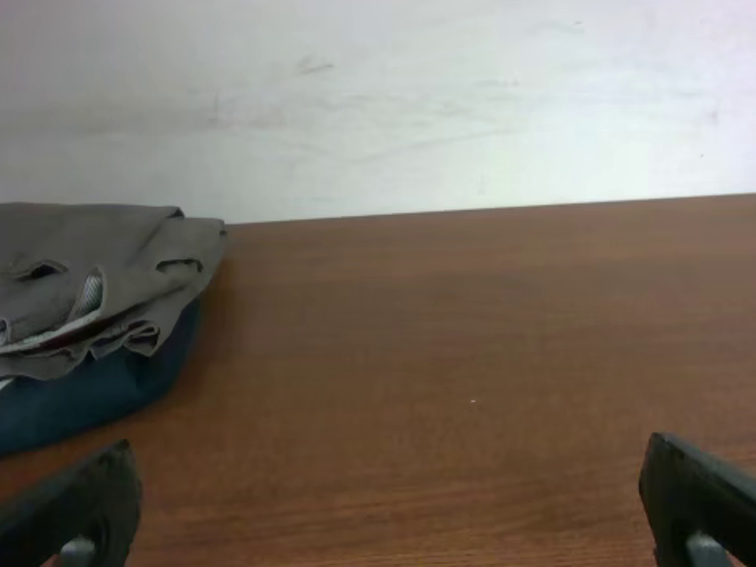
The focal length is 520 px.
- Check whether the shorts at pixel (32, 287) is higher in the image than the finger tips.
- Yes.
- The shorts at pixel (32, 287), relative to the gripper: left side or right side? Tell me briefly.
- Left, judging by the image.
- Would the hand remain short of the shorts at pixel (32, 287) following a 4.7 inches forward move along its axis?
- yes
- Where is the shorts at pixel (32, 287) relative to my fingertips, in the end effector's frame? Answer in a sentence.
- Move 10.1 inches to the left, 3.7 inches down and 10.0 inches forward.
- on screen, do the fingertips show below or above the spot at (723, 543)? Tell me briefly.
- The fingertips appear above the spot at (723, 543) in the picture.
